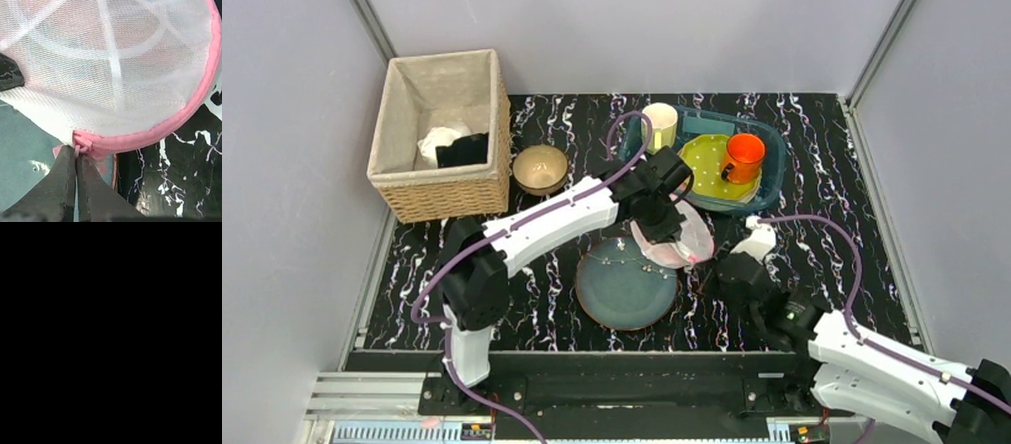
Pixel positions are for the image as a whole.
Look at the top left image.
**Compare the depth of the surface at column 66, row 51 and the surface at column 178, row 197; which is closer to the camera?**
the surface at column 66, row 51

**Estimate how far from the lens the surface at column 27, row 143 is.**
0.293 meters

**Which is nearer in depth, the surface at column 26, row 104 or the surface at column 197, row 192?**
the surface at column 26, row 104

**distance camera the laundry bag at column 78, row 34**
0.147 meters

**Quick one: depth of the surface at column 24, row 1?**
0.142 meters

